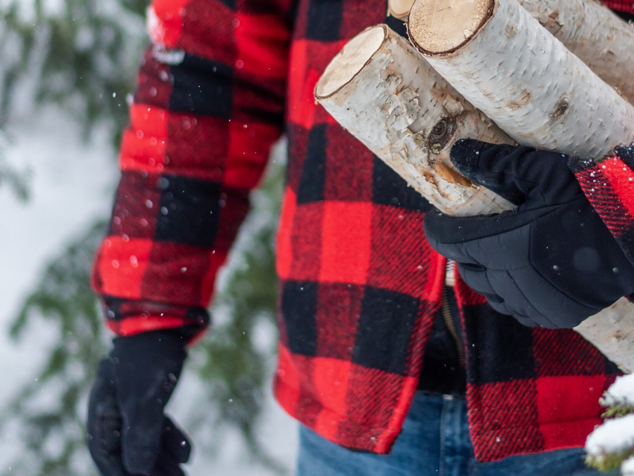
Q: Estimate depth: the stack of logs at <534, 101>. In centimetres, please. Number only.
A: 87.7
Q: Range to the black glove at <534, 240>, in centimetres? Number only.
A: 86.6
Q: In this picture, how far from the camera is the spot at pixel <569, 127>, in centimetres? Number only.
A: 90.0
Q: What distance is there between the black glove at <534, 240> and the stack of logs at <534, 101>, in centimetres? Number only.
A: 10.8
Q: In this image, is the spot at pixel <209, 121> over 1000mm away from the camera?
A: Yep
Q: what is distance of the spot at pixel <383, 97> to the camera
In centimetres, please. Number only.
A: 87.9
